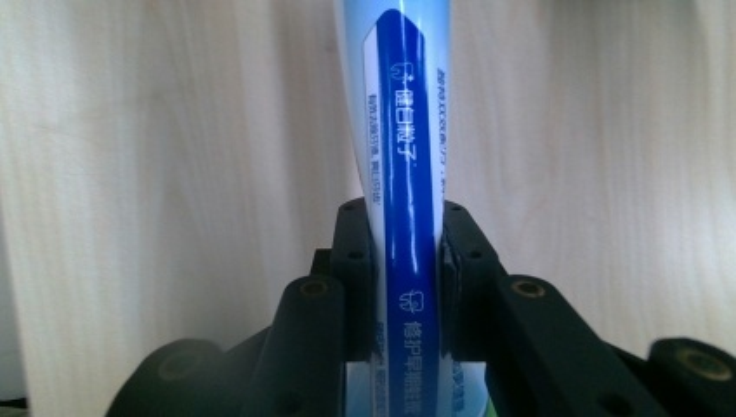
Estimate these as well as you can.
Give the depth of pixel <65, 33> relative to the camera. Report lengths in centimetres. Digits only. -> 16.4
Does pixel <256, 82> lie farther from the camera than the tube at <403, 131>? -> yes
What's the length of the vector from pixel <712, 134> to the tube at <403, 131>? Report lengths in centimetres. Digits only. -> 23.0
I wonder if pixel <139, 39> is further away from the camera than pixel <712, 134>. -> no
